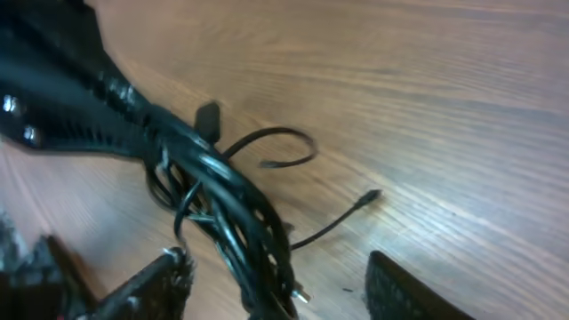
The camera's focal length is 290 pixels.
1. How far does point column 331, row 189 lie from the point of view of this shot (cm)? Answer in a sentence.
Point column 331, row 189 appears at a camera distance of 33.9 cm.
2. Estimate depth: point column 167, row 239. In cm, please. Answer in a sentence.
Along the camera's viewing axis, point column 167, row 239 is 42.1 cm out.
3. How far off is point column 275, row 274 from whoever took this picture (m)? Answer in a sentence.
Point column 275, row 274 sits 0.094 m from the camera.
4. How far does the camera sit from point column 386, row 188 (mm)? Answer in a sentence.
The camera is separated from point column 386, row 188 by 314 mm.
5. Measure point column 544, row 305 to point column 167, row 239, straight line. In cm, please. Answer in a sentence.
Going straight from point column 544, row 305 to point column 167, row 239 covers 42.6 cm.
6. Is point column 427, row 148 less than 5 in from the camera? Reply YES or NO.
NO
